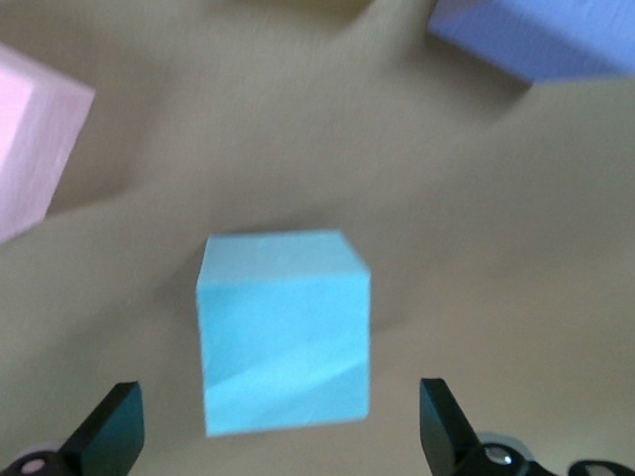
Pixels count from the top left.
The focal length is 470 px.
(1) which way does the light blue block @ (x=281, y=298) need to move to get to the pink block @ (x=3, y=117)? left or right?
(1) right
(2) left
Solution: 2
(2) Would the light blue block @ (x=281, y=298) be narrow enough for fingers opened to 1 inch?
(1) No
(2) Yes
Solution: 1
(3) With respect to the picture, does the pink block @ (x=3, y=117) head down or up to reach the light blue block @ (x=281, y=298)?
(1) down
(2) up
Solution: 1
